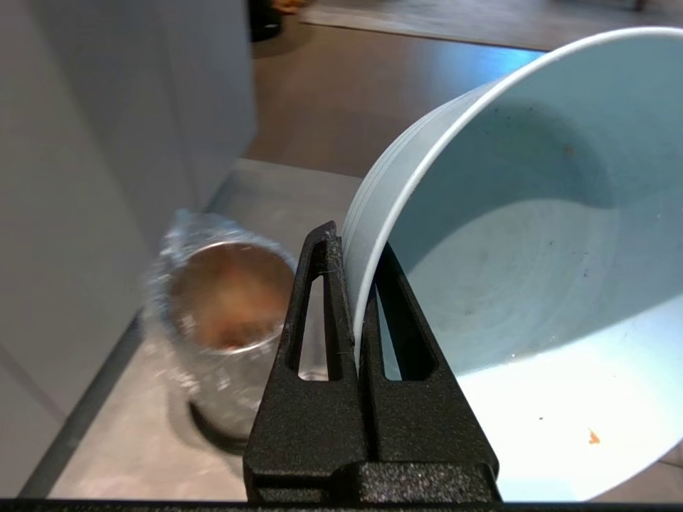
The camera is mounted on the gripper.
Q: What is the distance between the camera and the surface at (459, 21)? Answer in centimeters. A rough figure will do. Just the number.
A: 200
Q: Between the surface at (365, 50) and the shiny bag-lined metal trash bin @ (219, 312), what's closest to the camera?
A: shiny bag-lined metal trash bin @ (219, 312)
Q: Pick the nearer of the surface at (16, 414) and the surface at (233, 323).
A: surface at (16, 414)
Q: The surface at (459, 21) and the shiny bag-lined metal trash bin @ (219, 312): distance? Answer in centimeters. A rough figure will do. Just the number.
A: 180
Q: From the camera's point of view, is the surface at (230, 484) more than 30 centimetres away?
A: Yes
